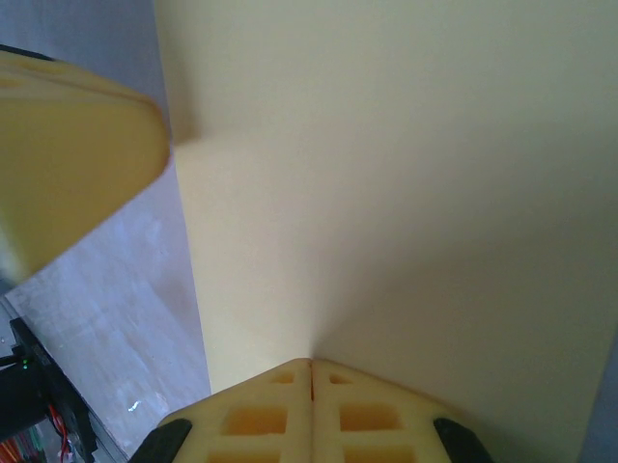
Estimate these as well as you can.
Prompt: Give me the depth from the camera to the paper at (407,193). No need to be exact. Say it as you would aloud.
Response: Six centimetres

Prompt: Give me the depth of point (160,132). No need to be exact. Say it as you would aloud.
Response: Eight centimetres

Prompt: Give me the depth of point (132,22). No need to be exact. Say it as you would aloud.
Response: Ten centimetres

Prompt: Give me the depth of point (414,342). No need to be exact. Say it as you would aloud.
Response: Seven centimetres

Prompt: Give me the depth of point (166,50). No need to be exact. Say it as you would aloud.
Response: Ten centimetres

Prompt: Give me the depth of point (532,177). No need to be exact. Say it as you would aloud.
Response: Five centimetres

